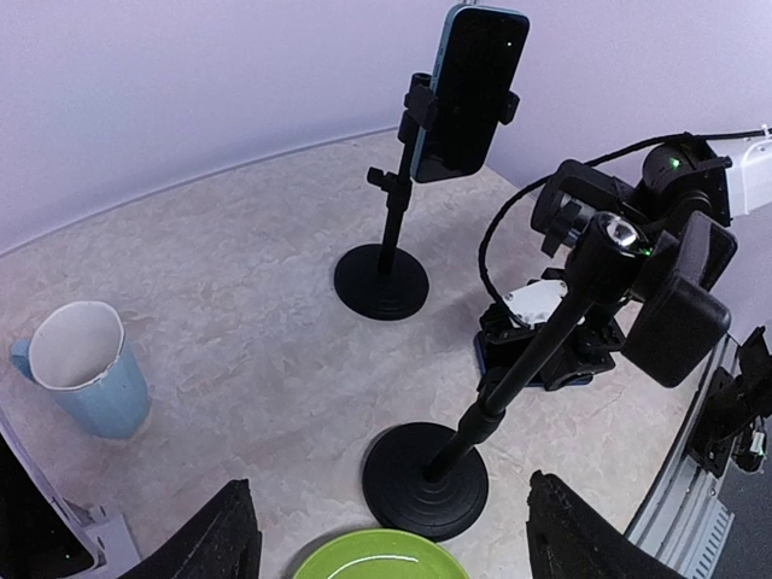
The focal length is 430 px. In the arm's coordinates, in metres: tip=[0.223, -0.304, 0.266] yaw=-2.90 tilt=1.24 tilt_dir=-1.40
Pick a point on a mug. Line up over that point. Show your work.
Mug: at (79, 356)
Spot straight below the gripper: below the image
Offset right in the image ≈ -0.228 m
Offset up in the image ≈ 0.141 m
Image right, in the arm's axes = (cos(yaw), sin(yaw)) = (cos(-2.90), sin(-2.90)) = (-0.971, -0.239)
Image up, in the arm's axes = (-sin(yaw), cos(yaw)) = (0.239, -0.971)
Move = offset right × image right + offset up × image up = -0.228 × (-0.971, -0.239) + 0.141 × (0.239, -0.971) = (0.255, -0.082) m
Goal = tip + move = (0.223, -0.304) + (0.255, -0.082) = (0.478, -0.386) m
Distance to move = √(0.255² + (-0.082)²) = 0.268 m
Lined up before the move (within 0.02 m)? 0.268 ≥ 0.02, so no
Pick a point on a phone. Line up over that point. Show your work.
Phone: at (484, 39)
Spot straight below the gripper: below the image
Offset right in the image ≈ 0.056 m
Offset up in the image ≈ 0.260 m
Image right, in the arm's axes = (cos(yaw), sin(yaw)) = (cos(-2.90), sin(-2.90)) = (-0.971, -0.239)
Image up, in the arm's axes = (-sin(yaw), cos(yaw)) = (0.239, -0.971)
Move = offset right × image right + offset up × image up = 0.056 × (-0.971, -0.239) + 0.260 × (0.239, -0.971) = (0.008, -0.266) m
Goal = tip + move = (0.223, -0.304) + (0.008, -0.266) = (0.231, -0.570) m
Distance to move = √(0.008² + (-0.266)²) = 0.266 m
Lined up before the move (within 0.02 m)? 0.266 ≥ 0.02, so no
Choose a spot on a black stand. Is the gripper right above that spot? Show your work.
Black stand: at (381, 282)
Spot straight below the gripper: below the image
Offset right in the image ≈ 0.044 m
Offset up in the image ≈ 0.321 m
Image right, in the arm's axes = (cos(yaw), sin(yaw)) = (cos(-2.90), sin(-2.90)) = (-0.971, -0.239)
Image up, in the arm's axes = (-sin(yaw), cos(yaw)) = (0.239, -0.971)
Move = offset right × image right + offset up × image up = 0.044 × (-0.971, -0.239) + 0.321 × (0.239, -0.971) = (0.034, -0.322) m
Goal = tip + move = (0.223, -0.304) + (0.034, -0.322) = (0.257, -0.626) m
Distance to move = √(0.034² + (-0.322)²) = 0.324 m
Lined up (within 0.02 m)? 0.324 ≥ 0.02, so no
